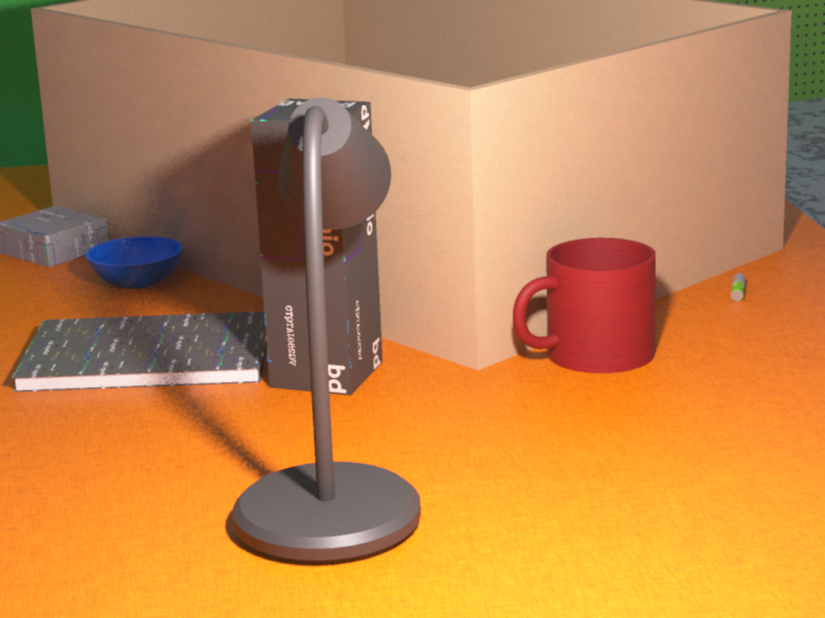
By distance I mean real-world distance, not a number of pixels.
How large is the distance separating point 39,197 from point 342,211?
2.577 feet

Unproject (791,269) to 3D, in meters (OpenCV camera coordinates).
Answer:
(0.337, -0.035, 1.544)

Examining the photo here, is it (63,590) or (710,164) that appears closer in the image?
(63,590)

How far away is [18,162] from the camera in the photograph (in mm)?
2130

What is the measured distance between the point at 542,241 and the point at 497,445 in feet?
0.72

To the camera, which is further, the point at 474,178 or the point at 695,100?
the point at 695,100

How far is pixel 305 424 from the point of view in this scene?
1260 millimetres

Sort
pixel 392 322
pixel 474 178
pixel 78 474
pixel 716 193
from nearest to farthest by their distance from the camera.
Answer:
pixel 78 474 < pixel 474 178 < pixel 392 322 < pixel 716 193

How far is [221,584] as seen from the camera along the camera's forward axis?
1.04 meters

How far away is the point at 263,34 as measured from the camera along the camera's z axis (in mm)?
1881

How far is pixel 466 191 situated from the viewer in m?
1.30

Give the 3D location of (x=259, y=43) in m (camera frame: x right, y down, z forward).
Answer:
(-0.165, -0.287, 1.881)

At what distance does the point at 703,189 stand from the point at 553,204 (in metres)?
0.19

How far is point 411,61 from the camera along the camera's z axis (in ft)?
6.21

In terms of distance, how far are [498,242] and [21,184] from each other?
0.77 metres

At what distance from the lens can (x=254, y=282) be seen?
1.53 meters

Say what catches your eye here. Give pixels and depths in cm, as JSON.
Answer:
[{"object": "box", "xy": [51, 235], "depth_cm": 162.6}, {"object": "mug", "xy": [595, 305], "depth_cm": 131.3}]

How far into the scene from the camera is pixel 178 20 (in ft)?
5.91
